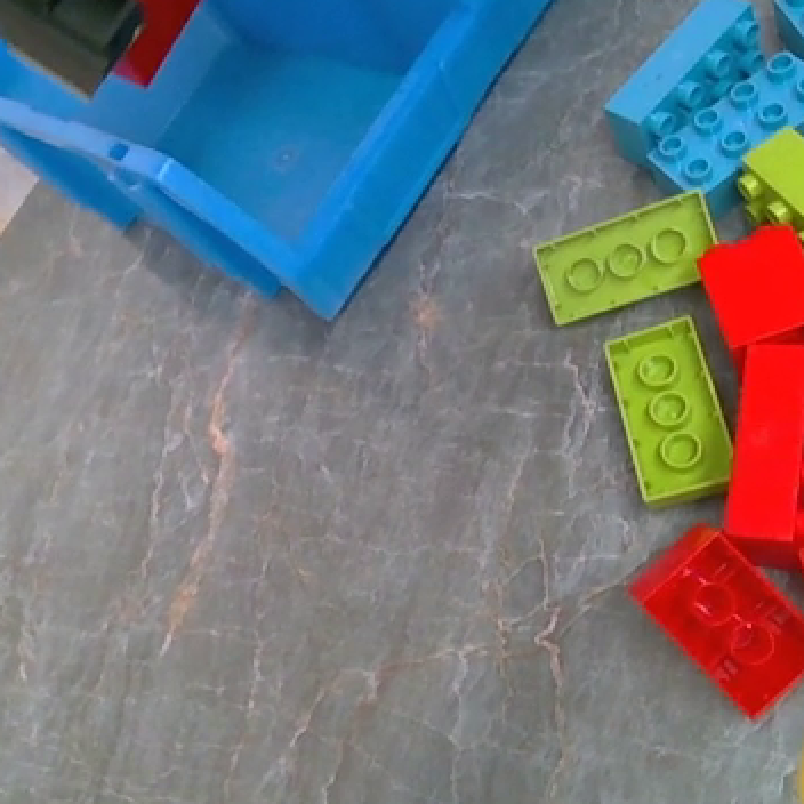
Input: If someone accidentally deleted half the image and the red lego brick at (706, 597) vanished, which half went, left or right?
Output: right
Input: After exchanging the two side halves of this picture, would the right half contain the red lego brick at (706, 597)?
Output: no
